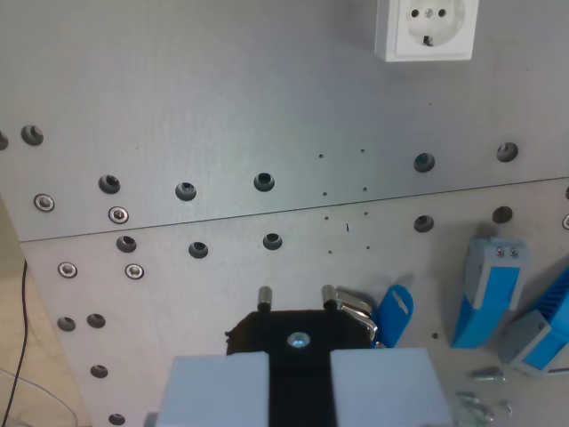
Question: What distance separates the grey metal worktop at (x=222, y=80) from the camera?
Answer: Roughly 433 millimeters.

Question: Which is farther out, point (x=286, y=108) or point (x=111, y=349)?
Answer: Point (x=111, y=349).

Question: What distance separates point (x=132, y=60) from the camera?
Answer: Roughly 426 millimeters.

